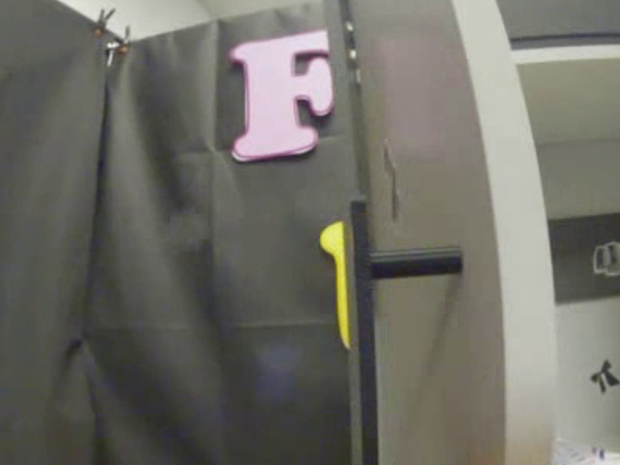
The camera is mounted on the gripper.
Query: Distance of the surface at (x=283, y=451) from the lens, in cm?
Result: 95.0 cm
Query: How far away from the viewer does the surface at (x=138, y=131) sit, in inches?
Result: 47.6 in
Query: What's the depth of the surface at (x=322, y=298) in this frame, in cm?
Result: 99.3 cm
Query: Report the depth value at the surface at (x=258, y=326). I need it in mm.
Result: 1009 mm
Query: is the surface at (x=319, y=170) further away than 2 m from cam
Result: no
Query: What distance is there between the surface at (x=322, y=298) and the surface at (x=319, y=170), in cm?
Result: 31.3 cm
